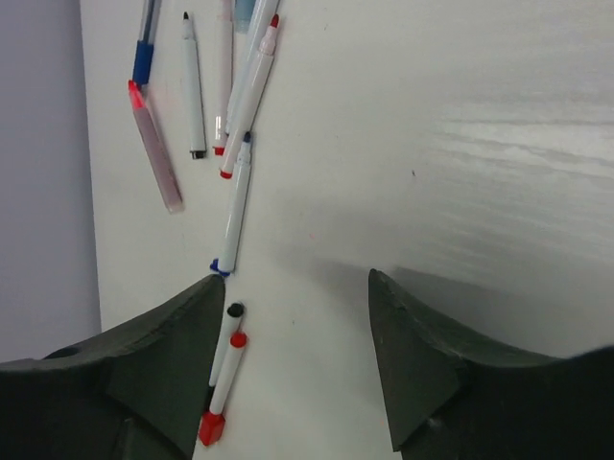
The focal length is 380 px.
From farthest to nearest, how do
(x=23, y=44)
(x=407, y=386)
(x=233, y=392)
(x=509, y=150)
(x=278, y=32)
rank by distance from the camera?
(x=23, y=44)
(x=233, y=392)
(x=278, y=32)
(x=509, y=150)
(x=407, y=386)

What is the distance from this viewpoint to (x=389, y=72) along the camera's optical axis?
0.452ft

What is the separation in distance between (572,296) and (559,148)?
4.2 cm

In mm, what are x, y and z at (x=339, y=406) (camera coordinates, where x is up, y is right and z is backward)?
(-82, 14, -178)

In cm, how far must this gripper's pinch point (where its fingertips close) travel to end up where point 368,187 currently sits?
4.7

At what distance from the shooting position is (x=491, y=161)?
0.384 feet

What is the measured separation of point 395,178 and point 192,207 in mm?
157

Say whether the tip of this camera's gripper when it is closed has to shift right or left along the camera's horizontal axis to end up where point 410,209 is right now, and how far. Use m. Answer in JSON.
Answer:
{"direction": "right", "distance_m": 0.042}

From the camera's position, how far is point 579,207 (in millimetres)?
102

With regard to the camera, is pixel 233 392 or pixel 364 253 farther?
pixel 233 392

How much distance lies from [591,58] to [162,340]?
0.13 meters

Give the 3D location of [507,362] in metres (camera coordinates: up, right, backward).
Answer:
(-0.021, 0.032, -0.060)

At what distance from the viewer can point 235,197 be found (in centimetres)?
20.8

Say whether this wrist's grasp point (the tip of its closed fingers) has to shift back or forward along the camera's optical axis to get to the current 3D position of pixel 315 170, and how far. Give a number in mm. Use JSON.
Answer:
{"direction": "forward", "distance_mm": 21}

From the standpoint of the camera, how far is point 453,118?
4.87 inches

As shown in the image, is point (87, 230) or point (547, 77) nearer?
point (547, 77)

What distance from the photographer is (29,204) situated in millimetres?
389

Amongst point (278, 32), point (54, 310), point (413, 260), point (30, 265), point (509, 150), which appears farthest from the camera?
point (54, 310)

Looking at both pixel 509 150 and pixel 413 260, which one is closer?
pixel 509 150

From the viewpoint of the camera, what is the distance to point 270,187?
19.4 cm

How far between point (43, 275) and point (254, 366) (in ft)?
1.07

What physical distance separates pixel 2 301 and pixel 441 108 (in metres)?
0.47

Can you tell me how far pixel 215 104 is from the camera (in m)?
0.22

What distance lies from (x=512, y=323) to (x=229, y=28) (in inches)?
7.53

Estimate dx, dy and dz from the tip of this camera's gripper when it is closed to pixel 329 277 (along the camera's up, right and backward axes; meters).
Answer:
(-0.001, 0.015, -0.023)

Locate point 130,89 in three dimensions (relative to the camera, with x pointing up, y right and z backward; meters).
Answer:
(0.104, -0.129, -0.273)

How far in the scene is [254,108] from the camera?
19.1cm
